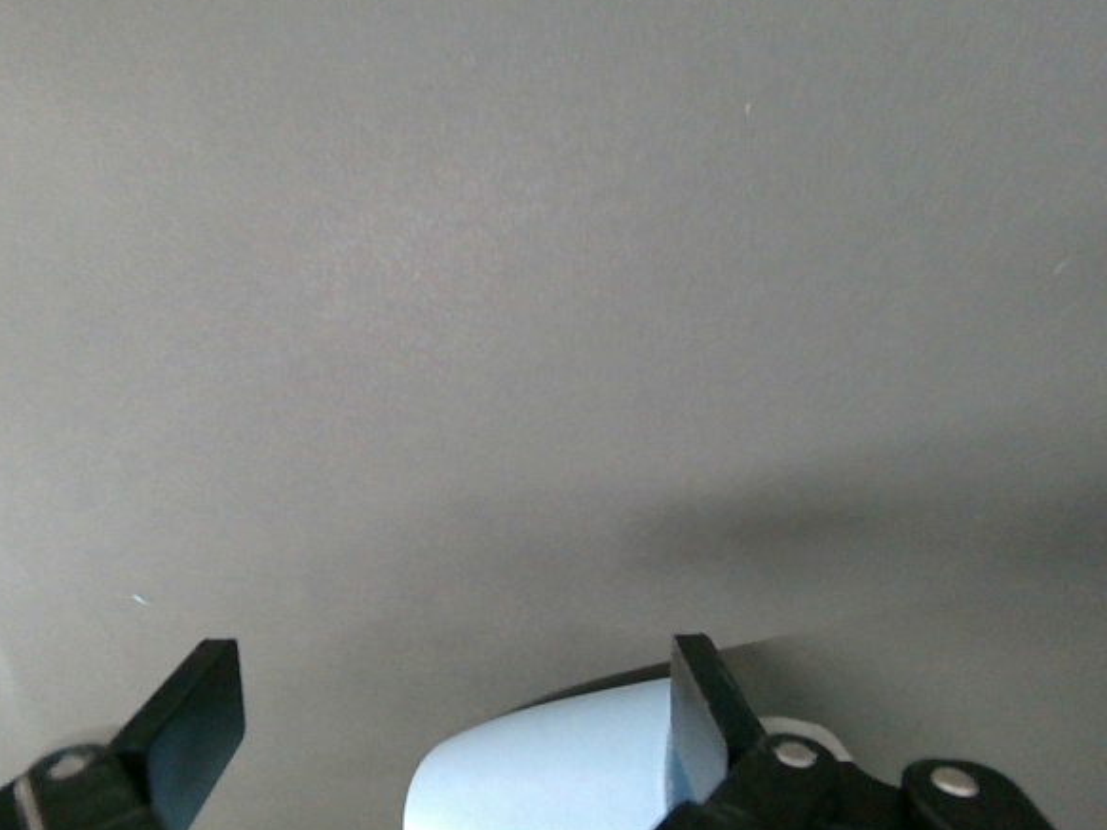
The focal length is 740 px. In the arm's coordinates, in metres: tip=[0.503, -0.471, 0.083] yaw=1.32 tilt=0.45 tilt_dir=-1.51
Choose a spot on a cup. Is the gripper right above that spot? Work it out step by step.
Cup: pixel (547, 779)
Where the gripper would land: (589, 534)
Offset right in the picture ~ 0.005 m, ignoring height (the point only appears left of the landing spot because of the viewpoint)
Offset up in the picture ~ -0.053 m
Picture right, in the arm's axes = (cos(yaw), sin(yaw)) = (cos(1.32), sin(1.32)) = (0.248, 0.969)
Picture up, in the arm's axes = (-sin(yaw), cos(yaw)) = (-0.969, 0.248)
Move = offset right * picture right + offset up * picture up = 0.005 * (0.248, 0.969) + (-0.053) * (-0.969, 0.248) = (0.053, -0.008) m
Goal = tip + move = (0.503, -0.471) + (0.053, -0.008) = (0.556, -0.479) m
Distance to move = sqrt(0.053**2 + (-0.008)**2) = 0.054 m
Lined up (within 0.02 m)? 0.054 >= 0.02, so no
